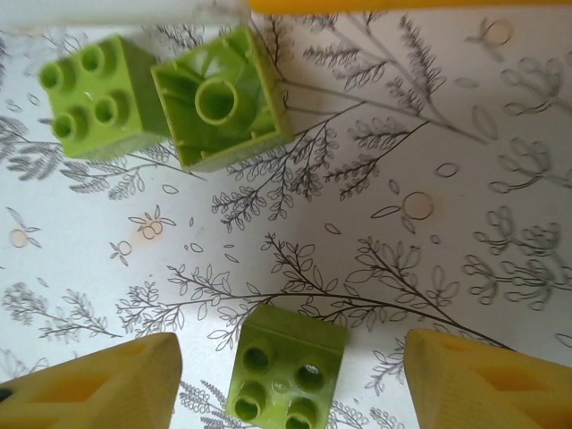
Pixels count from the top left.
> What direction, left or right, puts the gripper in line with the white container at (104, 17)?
left
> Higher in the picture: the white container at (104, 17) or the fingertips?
the white container at (104, 17)
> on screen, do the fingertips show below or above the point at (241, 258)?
below
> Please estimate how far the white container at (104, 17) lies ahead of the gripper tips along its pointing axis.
~4.3 cm
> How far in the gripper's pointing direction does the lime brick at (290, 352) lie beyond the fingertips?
~0.6 cm
